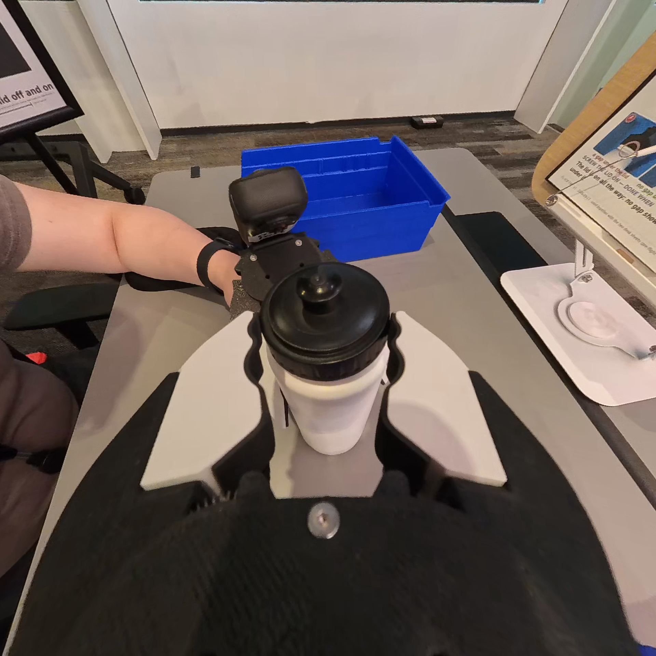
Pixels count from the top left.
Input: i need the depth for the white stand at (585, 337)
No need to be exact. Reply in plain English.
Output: In camera coordinates, the white stand at (585, 337) has a depth of 37 cm.
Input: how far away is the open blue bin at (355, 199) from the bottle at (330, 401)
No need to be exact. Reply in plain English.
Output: As the crow flies, the bottle at (330, 401) to the open blue bin at (355, 199) is 52 cm.
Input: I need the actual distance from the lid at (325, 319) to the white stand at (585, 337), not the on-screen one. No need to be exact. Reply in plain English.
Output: The lid at (325, 319) and the white stand at (585, 337) sit about 43 cm from each other.
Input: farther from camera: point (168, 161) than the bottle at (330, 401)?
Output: yes
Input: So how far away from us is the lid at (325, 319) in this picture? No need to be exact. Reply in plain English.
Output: The lid at (325, 319) has a depth from the camera of 12 cm.
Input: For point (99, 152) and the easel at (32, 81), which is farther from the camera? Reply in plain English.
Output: In terms of distance to the camera, between point (99, 152) and the easel at (32, 81) the larger belongs to point (99, 152).
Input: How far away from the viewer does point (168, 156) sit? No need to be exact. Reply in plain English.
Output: The camera sees point (168, 156) at a depth of 217 cm.
